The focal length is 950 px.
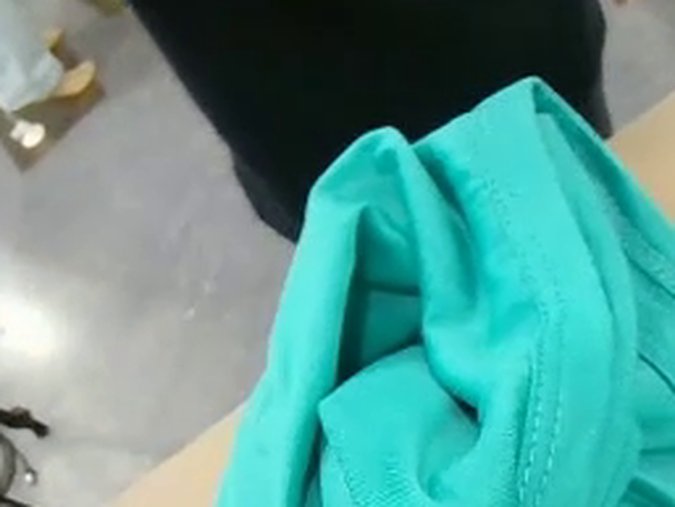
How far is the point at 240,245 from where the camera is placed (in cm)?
185.7

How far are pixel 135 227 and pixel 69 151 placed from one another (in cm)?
32.7

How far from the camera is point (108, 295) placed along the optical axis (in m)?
1.931

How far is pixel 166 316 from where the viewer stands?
6.060ft

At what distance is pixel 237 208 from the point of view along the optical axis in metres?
1.896

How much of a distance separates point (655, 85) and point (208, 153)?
0.914 meters

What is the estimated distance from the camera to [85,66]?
222.5cm

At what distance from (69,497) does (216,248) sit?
1.857ft

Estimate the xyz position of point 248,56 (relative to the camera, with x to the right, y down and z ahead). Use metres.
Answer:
(-0.057, -0.125, 0.594)

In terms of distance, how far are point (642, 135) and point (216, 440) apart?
15.16 inches

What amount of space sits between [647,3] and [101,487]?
1403 mm

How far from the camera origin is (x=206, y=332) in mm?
1798

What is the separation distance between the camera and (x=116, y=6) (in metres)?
2.343

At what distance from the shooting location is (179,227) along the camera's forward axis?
1936 millimetres

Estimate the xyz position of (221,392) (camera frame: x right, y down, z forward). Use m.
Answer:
(-0.212, 0.252, 1.725)

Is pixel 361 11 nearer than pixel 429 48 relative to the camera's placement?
Yes

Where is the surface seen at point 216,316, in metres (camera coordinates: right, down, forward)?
(-0.230, 0.118, 1.804)

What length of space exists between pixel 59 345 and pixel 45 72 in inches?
25.50

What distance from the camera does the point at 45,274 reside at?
202.9 centimetres
